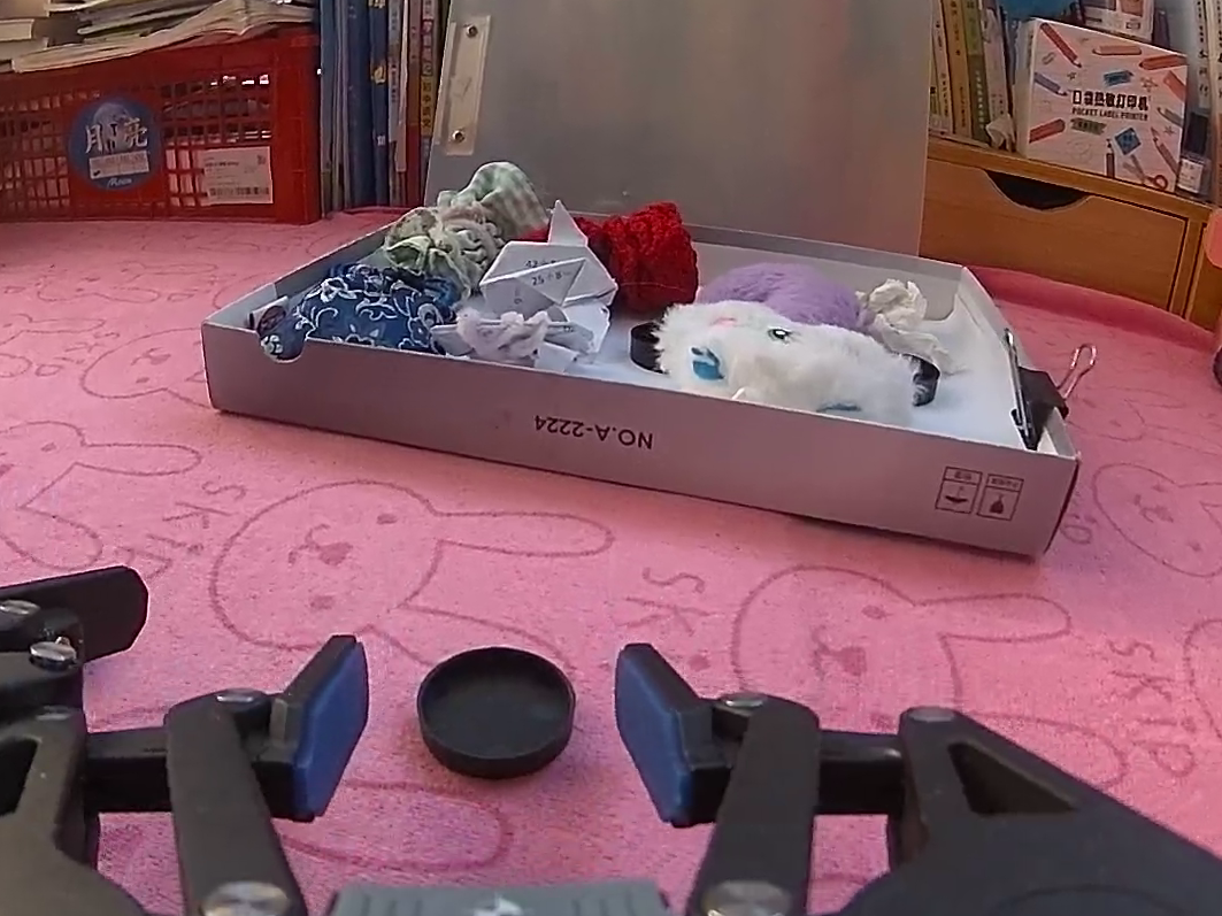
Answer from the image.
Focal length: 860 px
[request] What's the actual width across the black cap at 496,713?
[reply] 1.2 in
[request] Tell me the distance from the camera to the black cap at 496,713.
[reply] 6.3 in
